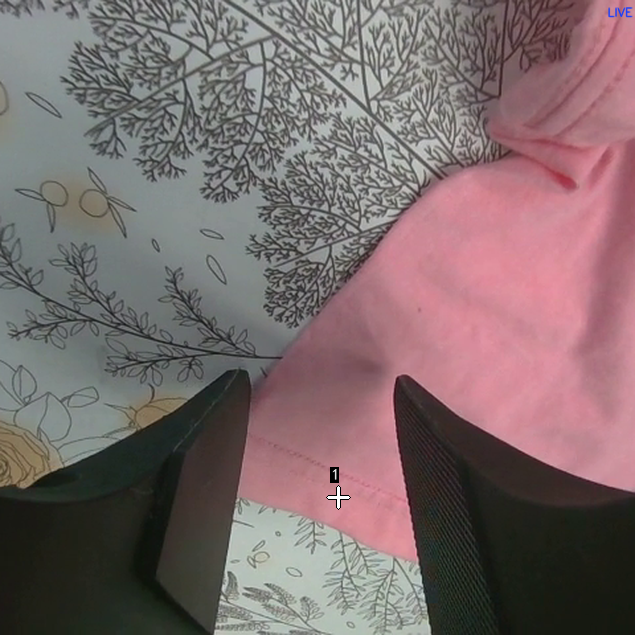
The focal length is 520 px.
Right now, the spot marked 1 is 5.5 centimeters from the gripper tips.
